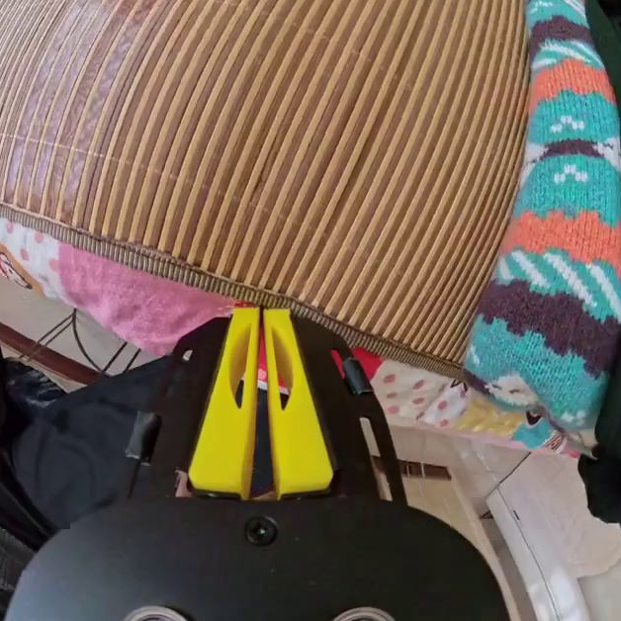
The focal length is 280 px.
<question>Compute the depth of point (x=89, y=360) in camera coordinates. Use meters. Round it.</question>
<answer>around 0.96 m</answer>
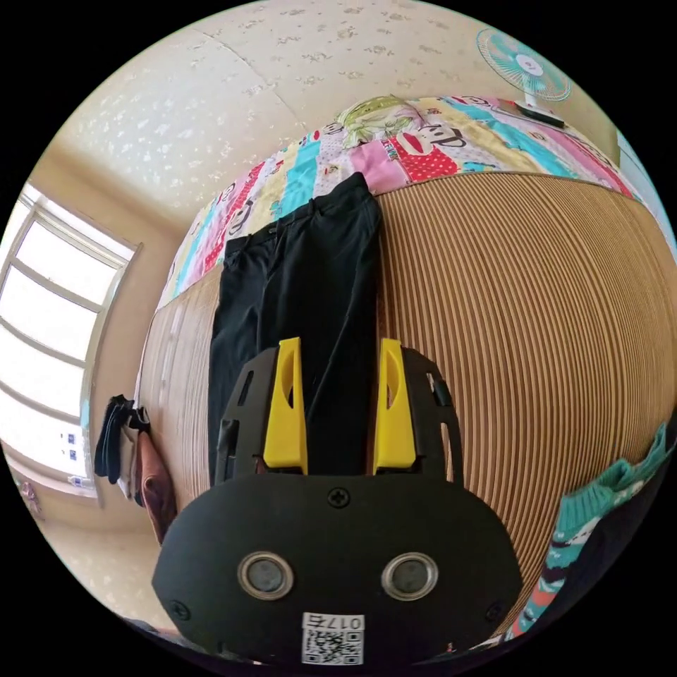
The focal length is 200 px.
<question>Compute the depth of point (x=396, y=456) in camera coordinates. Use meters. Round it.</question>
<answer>around 0.06 m</answer>
